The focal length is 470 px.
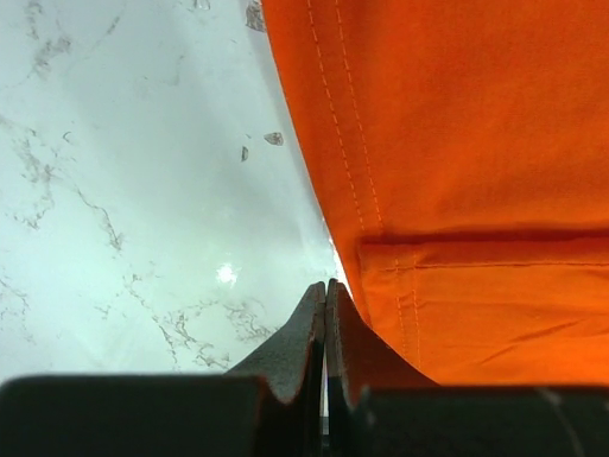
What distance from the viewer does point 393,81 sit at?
0.378 feet

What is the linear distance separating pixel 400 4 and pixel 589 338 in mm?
145

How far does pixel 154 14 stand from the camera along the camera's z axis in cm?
11.8

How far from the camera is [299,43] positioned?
11.1 centimetres

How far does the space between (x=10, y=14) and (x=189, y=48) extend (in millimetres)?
46

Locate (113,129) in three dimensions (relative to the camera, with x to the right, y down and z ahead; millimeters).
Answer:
(-58, -30, 144)

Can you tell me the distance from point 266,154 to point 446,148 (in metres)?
0.05

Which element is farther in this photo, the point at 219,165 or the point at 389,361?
the point at 219,165

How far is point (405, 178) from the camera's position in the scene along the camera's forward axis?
0.14 m

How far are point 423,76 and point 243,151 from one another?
0.06 metres

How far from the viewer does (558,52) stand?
0.10m

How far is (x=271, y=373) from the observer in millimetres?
80

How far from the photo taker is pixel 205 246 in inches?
6.91

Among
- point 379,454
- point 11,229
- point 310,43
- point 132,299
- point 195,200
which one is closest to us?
point 379,454

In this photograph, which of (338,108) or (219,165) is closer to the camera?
(338,108)

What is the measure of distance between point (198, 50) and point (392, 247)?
0.270 feet

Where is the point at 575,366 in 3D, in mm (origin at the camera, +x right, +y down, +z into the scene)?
(113, 57, 185)

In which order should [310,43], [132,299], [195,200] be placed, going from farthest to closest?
[132,299] > [195,200] > [310,43]

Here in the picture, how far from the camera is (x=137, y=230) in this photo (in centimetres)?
17.5

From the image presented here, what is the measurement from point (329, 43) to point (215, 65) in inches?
1.29

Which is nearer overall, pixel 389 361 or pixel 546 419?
pixel 546 419

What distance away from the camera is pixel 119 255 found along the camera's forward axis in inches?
7.34

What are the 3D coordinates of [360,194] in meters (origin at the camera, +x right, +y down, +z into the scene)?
(0.017, -0.010, 0.140)
